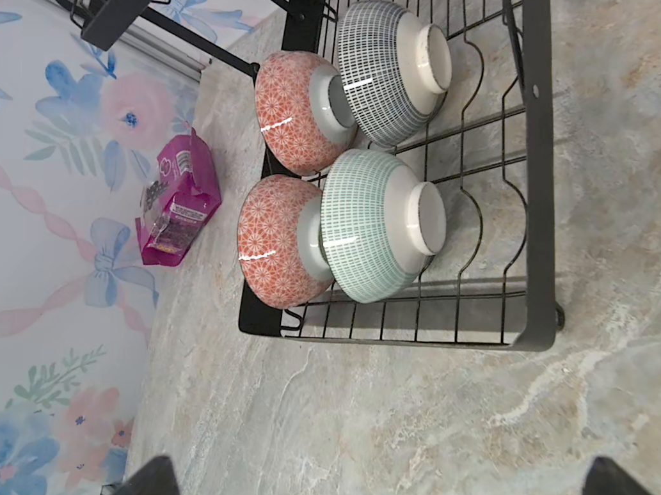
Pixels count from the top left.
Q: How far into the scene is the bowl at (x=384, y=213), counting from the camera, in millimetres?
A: 295 mm.
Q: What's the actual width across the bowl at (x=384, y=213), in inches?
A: 3.6 in.
